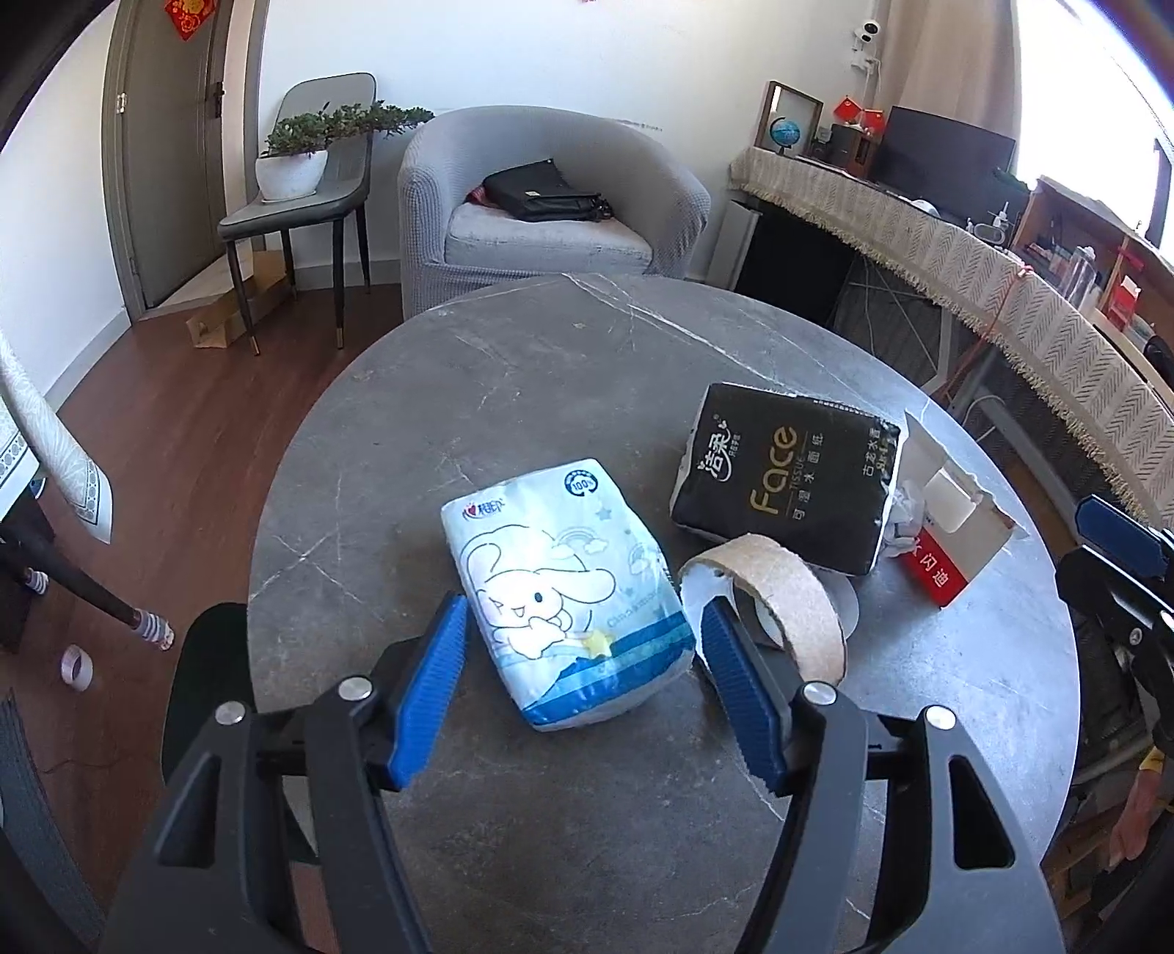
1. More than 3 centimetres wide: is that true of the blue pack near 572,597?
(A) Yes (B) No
(A)
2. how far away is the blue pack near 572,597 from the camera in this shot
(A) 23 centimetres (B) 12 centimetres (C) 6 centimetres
(B)
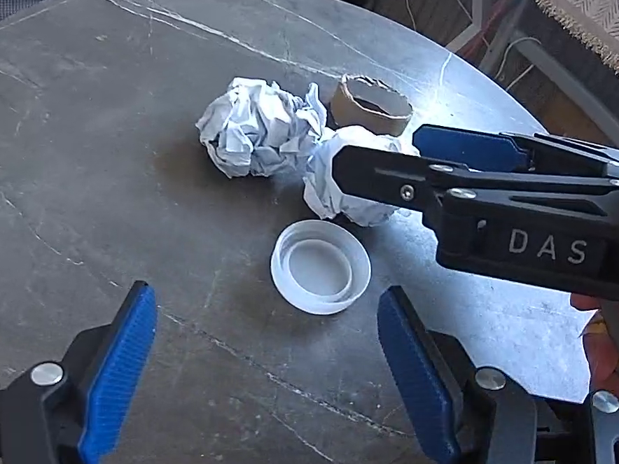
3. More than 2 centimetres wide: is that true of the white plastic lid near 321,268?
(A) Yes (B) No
(A)
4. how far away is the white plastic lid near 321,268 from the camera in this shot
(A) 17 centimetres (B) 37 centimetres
(A)
